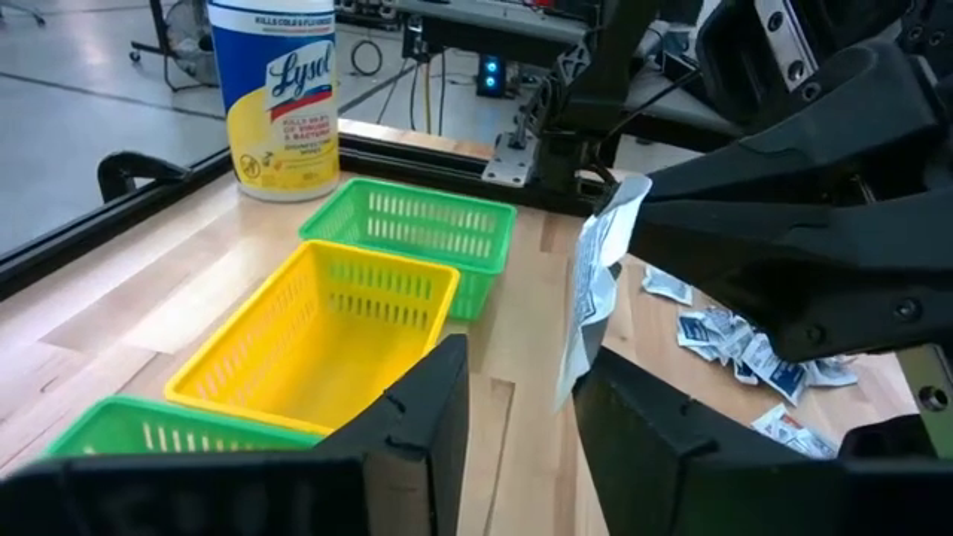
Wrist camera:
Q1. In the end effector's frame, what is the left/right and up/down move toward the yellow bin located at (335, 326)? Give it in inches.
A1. 4.6 in to the left, 4.0 in down.

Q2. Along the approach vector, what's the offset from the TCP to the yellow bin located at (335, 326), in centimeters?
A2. About 21.9 cm.

